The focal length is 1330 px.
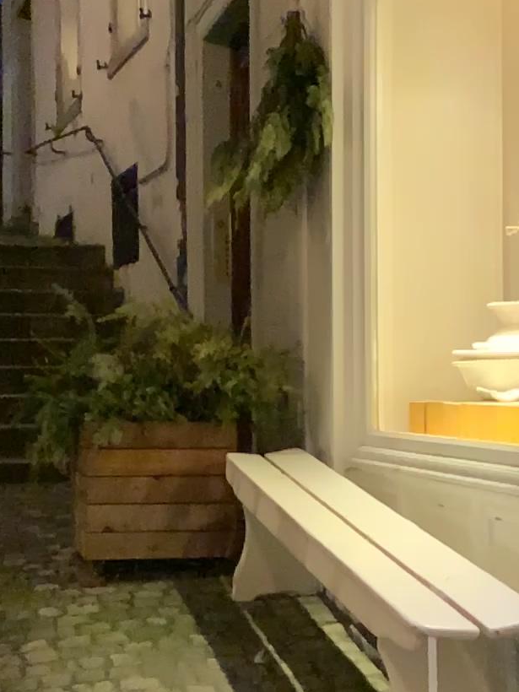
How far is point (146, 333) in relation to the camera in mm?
4672

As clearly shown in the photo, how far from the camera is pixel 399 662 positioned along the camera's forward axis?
279 cm

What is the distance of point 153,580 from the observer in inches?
176

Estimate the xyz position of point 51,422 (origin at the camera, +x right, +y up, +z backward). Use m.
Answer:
(-0.74, -0.27, -4.66)

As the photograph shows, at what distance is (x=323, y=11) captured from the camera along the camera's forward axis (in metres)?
4.38

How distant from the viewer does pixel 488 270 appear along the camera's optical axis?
4.42 m

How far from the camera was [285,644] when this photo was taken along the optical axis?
378 centimetres

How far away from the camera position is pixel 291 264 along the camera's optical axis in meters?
4.63

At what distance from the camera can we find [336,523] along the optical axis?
347cm

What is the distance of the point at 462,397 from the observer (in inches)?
170
